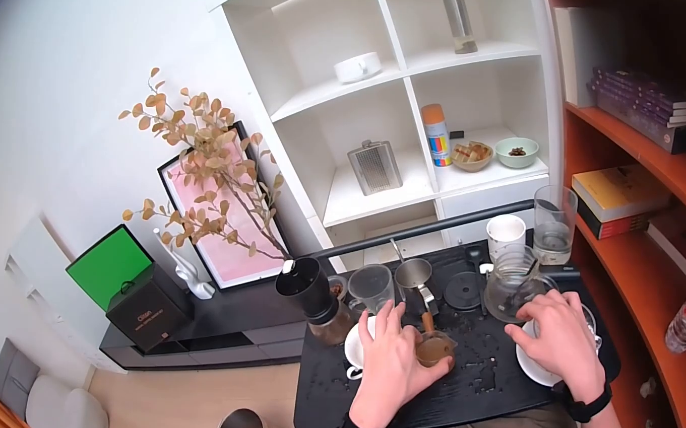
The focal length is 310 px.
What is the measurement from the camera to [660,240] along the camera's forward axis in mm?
466

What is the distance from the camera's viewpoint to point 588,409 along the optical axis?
231mm

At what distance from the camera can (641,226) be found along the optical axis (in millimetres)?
536

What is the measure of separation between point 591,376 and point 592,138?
2.182ft

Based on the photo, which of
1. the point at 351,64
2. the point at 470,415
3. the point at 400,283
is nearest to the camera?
the point at 470,415

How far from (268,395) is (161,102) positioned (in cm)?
145.2

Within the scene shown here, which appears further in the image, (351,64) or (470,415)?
(351,64)

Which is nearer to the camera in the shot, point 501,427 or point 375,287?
point 501,427

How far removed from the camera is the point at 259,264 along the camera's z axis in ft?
6.319

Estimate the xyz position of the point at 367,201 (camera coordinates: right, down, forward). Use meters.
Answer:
(0.074, -0.037, 0.940)

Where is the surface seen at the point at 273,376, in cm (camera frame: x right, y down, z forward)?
(-39.1, 83.1, 143.6)

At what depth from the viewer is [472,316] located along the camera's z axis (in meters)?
0.513

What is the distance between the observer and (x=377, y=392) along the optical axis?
352 millimetres

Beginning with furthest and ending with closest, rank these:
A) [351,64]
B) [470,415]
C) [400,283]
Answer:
[351,64], [400,283], [470,415]

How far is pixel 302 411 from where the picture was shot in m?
0.485

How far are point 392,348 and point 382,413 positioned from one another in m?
0.091

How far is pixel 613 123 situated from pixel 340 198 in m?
0.819

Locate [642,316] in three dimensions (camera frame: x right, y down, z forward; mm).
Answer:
(628, 197, 396)

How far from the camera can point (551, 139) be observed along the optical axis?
0.694 meters

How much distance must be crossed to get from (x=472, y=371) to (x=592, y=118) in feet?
1.877

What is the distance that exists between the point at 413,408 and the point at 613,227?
0.664 meters

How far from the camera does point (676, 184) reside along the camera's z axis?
25.9cm
